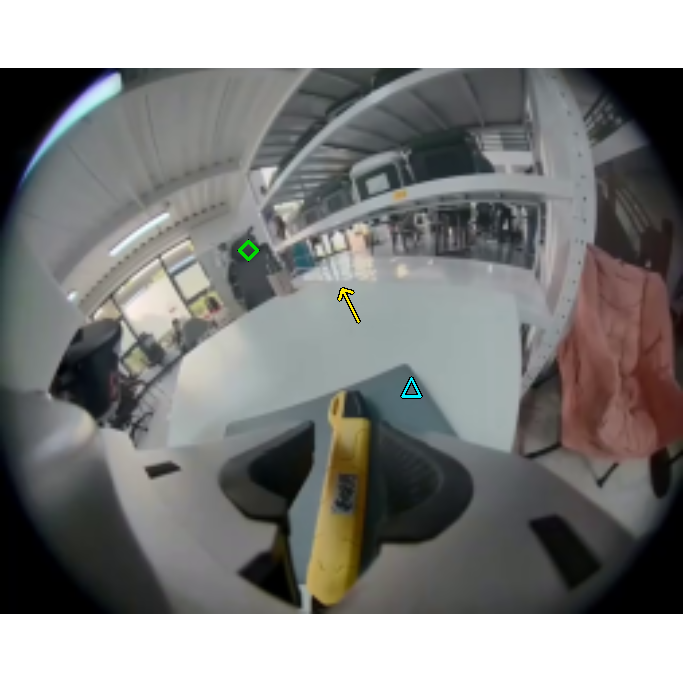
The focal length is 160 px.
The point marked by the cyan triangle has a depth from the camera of 15.5 centimetres.
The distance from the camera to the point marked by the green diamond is 97.1 centimetres.
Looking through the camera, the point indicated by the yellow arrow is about 52.6 centimetres away.
